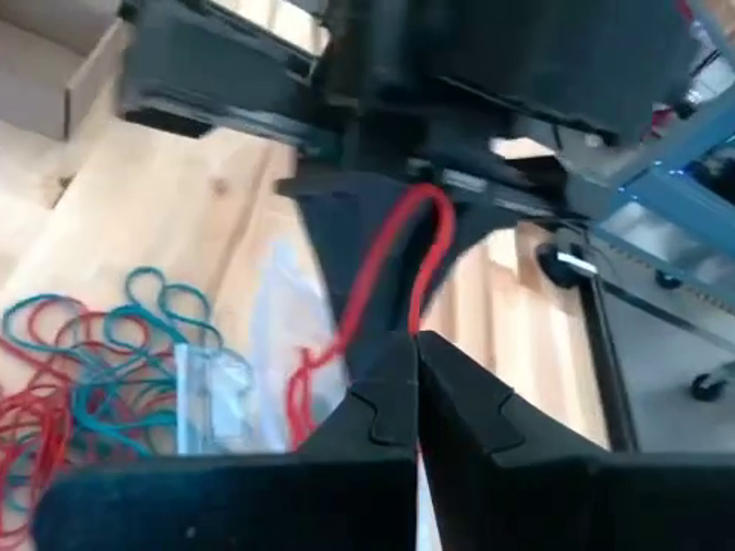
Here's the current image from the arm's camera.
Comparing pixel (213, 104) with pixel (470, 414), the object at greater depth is pixel (213, 104).
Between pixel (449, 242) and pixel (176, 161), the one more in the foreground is pixel (449, 242).
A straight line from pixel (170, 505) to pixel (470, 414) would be 4 cm long.
